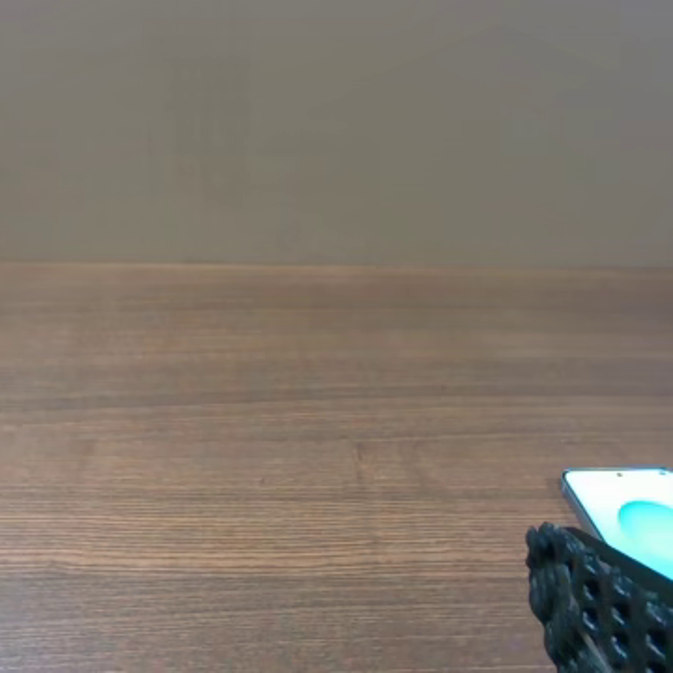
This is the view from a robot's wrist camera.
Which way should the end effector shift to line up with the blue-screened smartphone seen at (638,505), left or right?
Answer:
right
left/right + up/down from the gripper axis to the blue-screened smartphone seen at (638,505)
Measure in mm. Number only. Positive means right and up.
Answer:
[208, -157]
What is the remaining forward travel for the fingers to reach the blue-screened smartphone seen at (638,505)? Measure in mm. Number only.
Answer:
188
